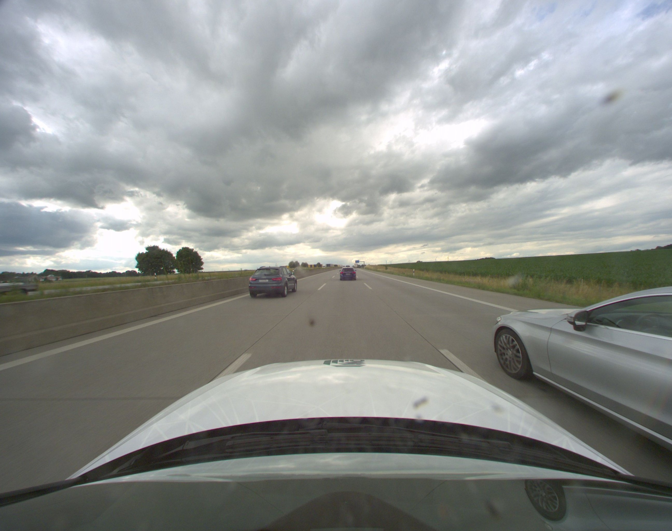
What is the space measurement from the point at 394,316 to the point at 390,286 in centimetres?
1118

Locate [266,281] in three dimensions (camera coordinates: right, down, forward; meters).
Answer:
(-3.02, 0.71, 10.25)

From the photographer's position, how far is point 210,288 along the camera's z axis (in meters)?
11.7

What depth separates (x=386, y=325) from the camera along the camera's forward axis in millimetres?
6401

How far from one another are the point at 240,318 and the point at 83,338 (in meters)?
3.35

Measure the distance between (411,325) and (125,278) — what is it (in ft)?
132

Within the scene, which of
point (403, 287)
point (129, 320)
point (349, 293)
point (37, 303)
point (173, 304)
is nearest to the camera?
point (37, 303)

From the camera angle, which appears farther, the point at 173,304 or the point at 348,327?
the point at 173,304

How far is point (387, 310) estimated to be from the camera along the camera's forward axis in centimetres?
853

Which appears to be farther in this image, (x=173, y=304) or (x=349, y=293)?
(x=349, y=293)

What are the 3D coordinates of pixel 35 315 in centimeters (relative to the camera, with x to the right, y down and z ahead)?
(-616, 102, 507)

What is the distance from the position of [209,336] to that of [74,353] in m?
2.16

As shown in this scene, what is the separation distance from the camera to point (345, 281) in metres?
25.2

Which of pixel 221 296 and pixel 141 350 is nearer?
pixel 141 350

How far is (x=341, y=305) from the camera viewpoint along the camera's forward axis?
31.7ft

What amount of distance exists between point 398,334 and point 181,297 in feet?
27.5

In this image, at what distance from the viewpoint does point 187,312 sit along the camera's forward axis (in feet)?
28.6

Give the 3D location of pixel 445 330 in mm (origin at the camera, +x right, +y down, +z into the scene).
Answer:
(2411, 1515, 5808)

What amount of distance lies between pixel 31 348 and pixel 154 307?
3278 mm

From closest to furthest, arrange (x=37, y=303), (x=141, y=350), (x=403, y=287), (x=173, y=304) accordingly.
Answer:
(x=141, y=350) < (x=37, y=303) < (x=173, y=304) < (x=403, y=287)

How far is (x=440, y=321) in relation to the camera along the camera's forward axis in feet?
22.3

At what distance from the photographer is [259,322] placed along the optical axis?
6852mm

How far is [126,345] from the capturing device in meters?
4.95
